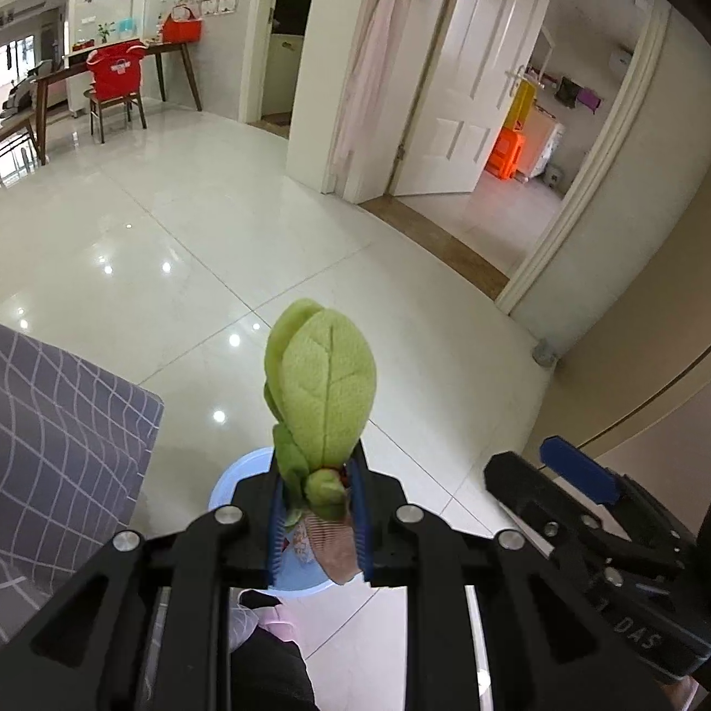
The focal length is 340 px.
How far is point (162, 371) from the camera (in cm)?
83.4
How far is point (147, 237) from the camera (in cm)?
112.9
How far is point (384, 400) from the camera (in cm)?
89.5
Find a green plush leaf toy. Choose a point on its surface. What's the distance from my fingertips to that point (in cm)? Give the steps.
Where the fingertips would meet: at (314, 450), depth ≈ 13.1 cm
Green plush leaf toy: at (319, 366), depth ≈ 10.5 cm
Ahead = object depth - fingertip depth = 10.5 - 13.1 = -2.6 cm
Right of the fingertips ≈ 0.2 cm
Down from the fingertips ≈ -3.4 cm
Straight-line distance = sqrt(ahead^2 + right^2 + down^2) = sqrt((-2.6)^2 + 0.2^2 + (-3.4)^2) = 4.3 cm
